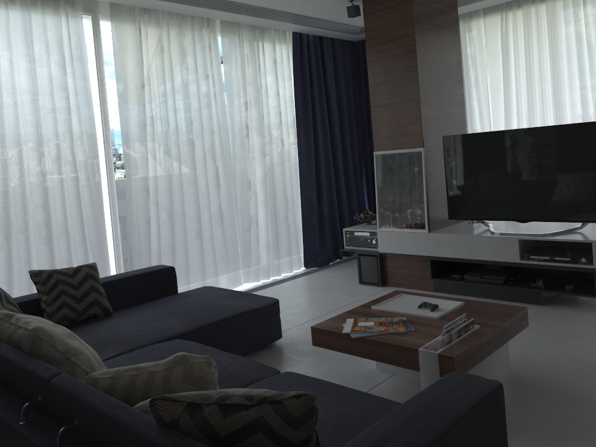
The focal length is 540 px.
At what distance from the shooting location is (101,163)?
4.32m

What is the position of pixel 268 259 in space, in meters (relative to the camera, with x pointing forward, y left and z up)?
(5.44, 0.30, -0.36)

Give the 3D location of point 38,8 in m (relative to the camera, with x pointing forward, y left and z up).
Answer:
(3.82, 1.91, 1.58)

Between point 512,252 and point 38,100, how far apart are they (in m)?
3.62

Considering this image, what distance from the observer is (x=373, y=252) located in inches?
191

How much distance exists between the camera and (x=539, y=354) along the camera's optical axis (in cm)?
309

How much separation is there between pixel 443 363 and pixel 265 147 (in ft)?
11.3

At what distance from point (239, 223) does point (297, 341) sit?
1829 millimetres

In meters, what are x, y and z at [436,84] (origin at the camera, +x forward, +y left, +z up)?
(4.54, -1.19, 1.19)

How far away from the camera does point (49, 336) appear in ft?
6.45

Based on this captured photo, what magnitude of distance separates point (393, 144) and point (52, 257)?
9.32 ft

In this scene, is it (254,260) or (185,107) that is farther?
(254,260)

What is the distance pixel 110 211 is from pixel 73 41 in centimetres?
136

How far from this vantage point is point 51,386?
167 cm

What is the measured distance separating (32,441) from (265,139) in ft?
13.4

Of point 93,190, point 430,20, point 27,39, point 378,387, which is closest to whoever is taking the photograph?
point 378,387

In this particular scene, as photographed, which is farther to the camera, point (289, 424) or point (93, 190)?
point (93, 190)

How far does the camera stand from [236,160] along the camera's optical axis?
518cm

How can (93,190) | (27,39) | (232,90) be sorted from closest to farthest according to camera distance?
(27,39), (93,190), (232,90)

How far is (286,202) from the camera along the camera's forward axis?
5.59 m

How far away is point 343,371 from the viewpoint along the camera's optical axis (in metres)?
3.09

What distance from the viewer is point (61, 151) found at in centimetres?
399

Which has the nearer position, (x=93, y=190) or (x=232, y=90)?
(x=93, y=190)
